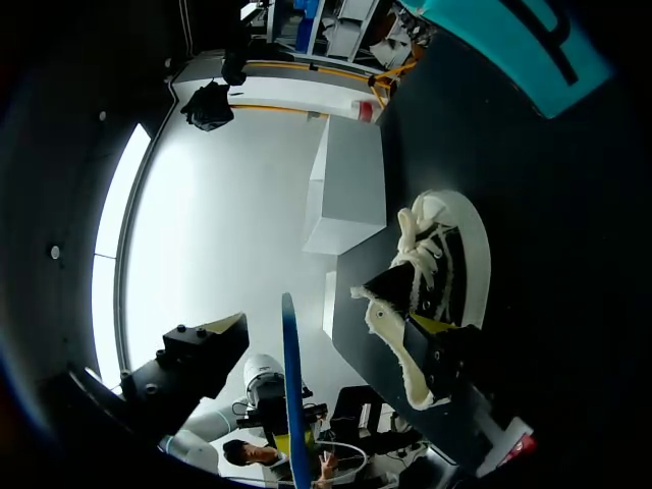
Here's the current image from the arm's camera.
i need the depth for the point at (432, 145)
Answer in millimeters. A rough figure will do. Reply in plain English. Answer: 291 millimetres from the camera.
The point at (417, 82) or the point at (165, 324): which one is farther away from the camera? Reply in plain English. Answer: Looks like the point at (165, 324).
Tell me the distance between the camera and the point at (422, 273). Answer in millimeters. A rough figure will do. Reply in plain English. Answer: Depth: 177 millimetres.
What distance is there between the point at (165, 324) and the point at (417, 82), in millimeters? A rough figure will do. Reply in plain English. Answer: It's about 2096 millimetres.
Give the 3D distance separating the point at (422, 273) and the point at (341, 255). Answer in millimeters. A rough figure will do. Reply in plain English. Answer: ~590 millimetres
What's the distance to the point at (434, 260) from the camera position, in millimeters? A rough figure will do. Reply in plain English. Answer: 182 millimetres from the camera.
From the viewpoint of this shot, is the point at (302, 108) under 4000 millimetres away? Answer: yes
